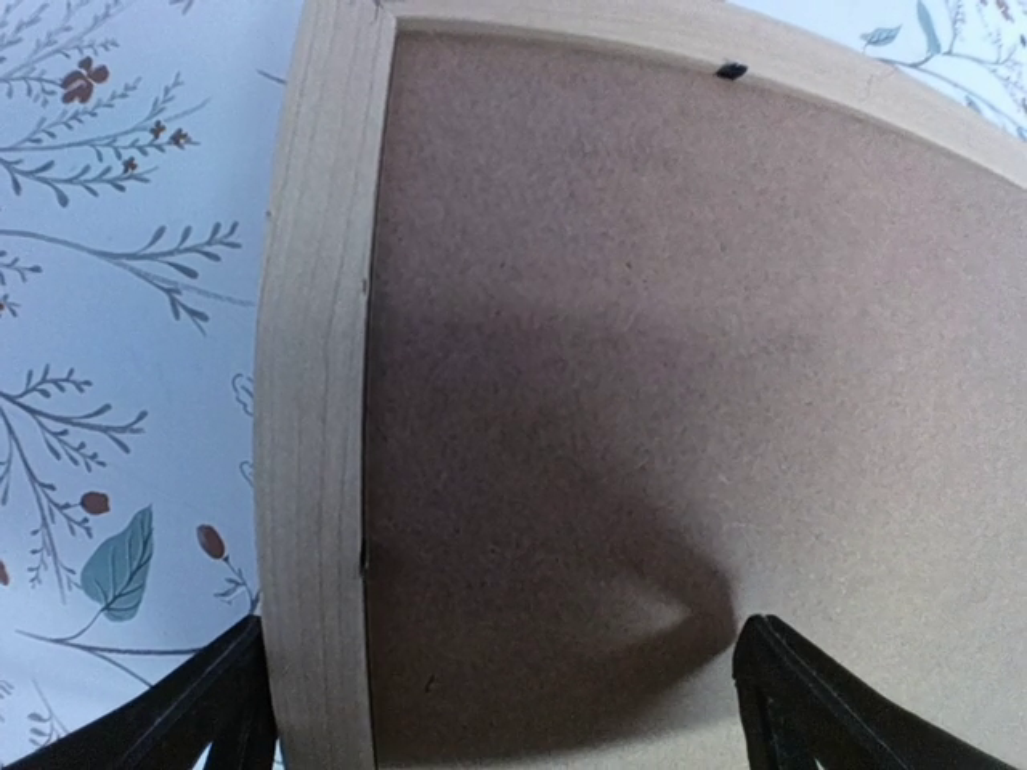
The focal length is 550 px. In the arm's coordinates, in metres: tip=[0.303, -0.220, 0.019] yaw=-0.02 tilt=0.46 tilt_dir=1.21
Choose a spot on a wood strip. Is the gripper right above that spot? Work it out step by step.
Wood strip: at (308, 425)
Where the gripper would land: (507, 644)
Error right in the picture ≈ -0.034 m
Error up in the picture ≈ 0.043 m
Picture right, in the arm's axes = (cos(yaw), sin(yaw)) = (cos(-0.02), sin(-0.02)) = (1.000, -0.020)
Picture up, in the arm's axes = (-sin(yaw), cos(yaw)) = (0.020, 1.000)
Move = error right · picture right + error up · picture up = -0.034 · (1.000, -0.020) + 0.043 · (0.020, 1.000) = (-0.033, 0.044) m
New position = tip + move = (0.303, -0.220) + (-0.033, 0.044) = (0.270, -0.176) m
Distance to move = √((-0.033)² + 0.044²) = 0.055 m
Lined up (within 0.02 m)? 0.055 ≥ 0.02, so no
